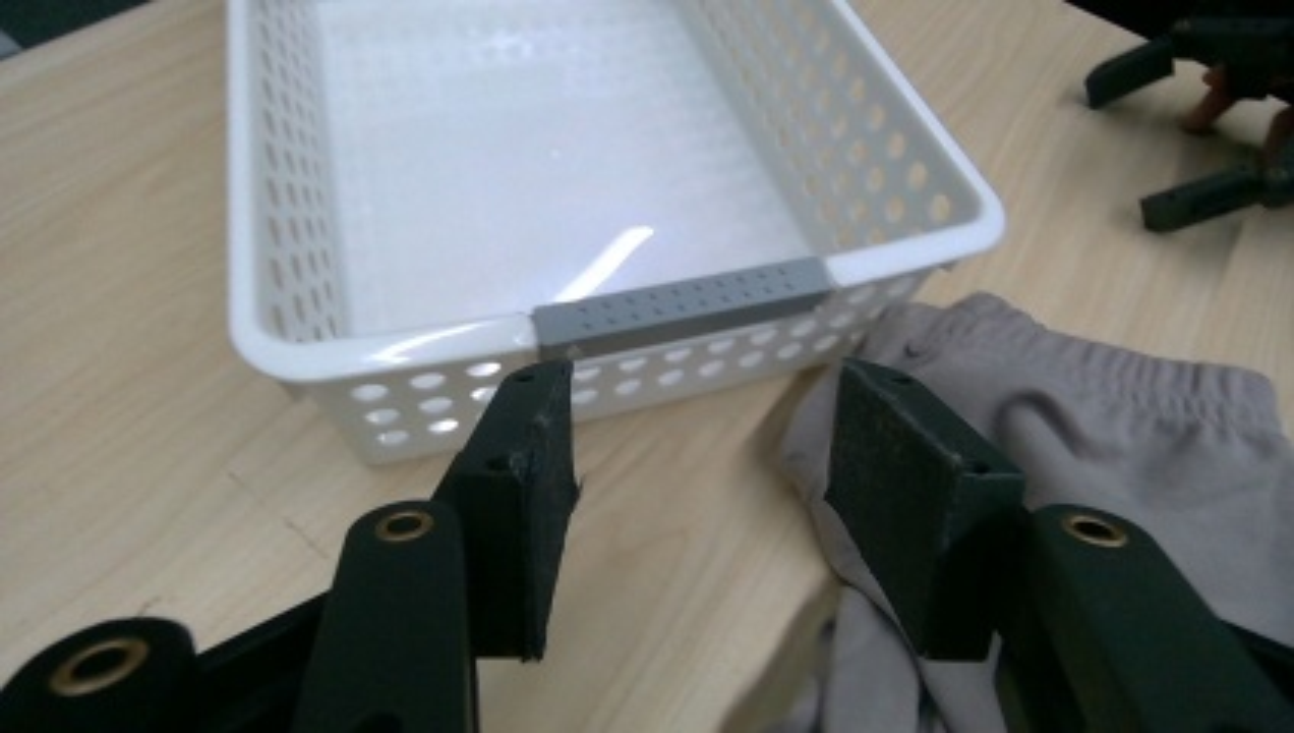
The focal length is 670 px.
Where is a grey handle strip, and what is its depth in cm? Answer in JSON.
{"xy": [657, 313], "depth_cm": 16.3}
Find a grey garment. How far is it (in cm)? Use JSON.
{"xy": [1139, 435], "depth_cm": 18.0}
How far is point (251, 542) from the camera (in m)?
0.203
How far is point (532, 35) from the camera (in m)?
0.352
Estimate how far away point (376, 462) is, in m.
0.216
